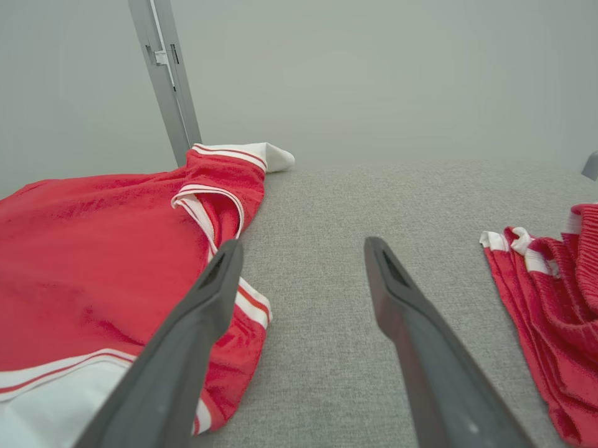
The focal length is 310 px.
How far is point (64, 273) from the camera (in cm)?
24.4
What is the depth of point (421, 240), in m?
0.27
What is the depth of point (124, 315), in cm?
19.4
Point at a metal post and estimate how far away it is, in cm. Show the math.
Pixel: (164, 74)
Edges: (152, 83), (186, 73)
Size in pixels = sqrt((186 - 152)**2 + (83 - 73)**2) = 35 px
Real size ~ 7.6 cm
Depth = focal length * real size / size in pixels = 310 * 7.6 / 35 = 67.3 cm
